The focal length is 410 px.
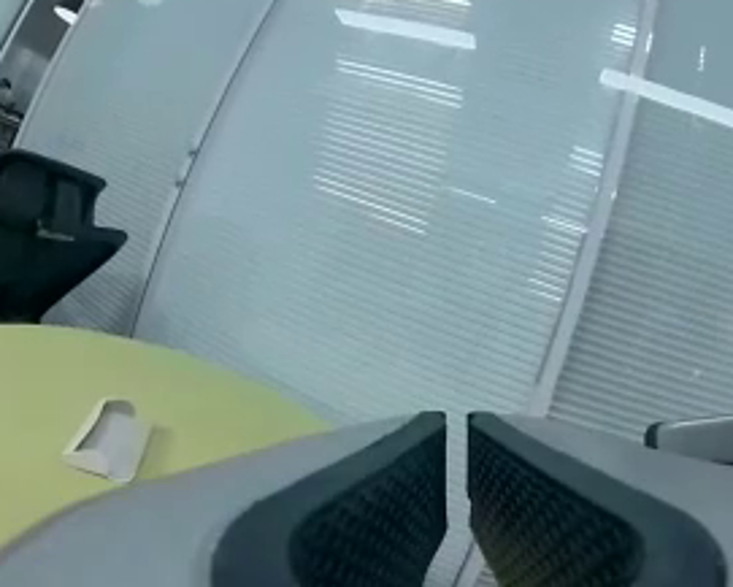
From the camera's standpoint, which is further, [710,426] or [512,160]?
[512,160]

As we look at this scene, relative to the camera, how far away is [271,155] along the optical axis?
1.07m

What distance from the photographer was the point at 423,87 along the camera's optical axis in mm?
944

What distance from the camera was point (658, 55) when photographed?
74.5 cm

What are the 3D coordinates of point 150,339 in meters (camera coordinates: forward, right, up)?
(1.186, -0.633, -0.147)

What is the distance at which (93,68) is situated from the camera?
4.456 ft

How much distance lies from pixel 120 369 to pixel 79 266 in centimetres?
41.4

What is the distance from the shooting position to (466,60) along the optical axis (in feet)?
2.98

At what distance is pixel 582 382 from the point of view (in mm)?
818

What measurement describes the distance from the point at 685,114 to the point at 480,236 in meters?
0.60

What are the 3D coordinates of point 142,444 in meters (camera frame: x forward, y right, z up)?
(0.571, -0.323, -0.222)

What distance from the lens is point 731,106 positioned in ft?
2.25

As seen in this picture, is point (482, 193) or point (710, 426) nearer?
point (710, 426)

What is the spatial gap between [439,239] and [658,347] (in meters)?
0.56

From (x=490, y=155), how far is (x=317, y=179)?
17.39 inches

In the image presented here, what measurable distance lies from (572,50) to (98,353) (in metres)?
1.28

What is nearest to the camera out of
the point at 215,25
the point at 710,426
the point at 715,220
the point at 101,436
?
the point at 710,426

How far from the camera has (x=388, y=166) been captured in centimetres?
96.8

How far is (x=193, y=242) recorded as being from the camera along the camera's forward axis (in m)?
1.14

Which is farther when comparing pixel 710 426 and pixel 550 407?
pixel 550 407

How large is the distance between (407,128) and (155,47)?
101.7 cm

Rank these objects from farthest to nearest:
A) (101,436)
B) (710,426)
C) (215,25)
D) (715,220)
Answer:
(215,25), (715,220), (101,436), (710,426)

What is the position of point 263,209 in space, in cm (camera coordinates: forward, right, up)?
(107.4, -27.5, 21.6)
